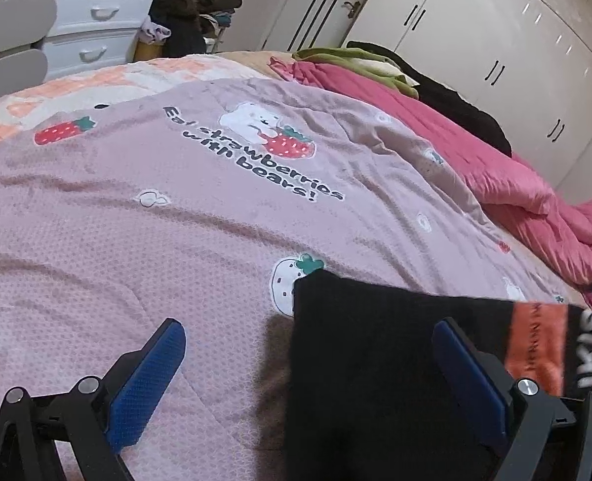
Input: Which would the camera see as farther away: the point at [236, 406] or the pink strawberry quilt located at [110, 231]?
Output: The pink strawberry quilt located at [110, 231] is more distant.
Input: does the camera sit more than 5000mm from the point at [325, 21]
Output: No
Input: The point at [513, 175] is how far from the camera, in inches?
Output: Estimated at 28.6in.
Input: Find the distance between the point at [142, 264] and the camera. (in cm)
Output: Close to 19.9cm.
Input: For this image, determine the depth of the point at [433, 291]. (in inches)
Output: The camera is 13.3in from the point at [433, 291].
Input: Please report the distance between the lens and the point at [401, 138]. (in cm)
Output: Roughly 55.6cm from the viewpoint.
